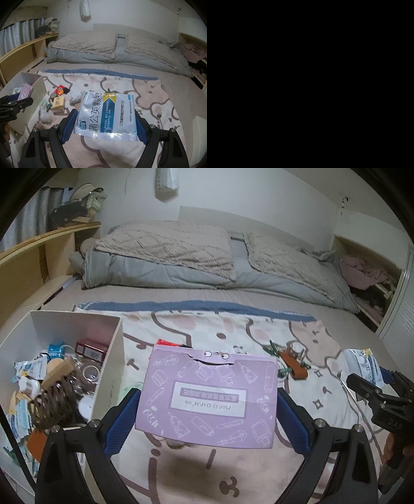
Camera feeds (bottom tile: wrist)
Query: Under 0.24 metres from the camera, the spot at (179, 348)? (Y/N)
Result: Y
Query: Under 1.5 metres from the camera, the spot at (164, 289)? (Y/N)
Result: Y
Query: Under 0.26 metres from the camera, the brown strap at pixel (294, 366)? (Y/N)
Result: N
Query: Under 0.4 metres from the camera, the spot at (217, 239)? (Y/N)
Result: N
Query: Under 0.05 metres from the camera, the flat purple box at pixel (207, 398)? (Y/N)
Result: N
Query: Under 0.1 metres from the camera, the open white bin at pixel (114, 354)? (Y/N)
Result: N
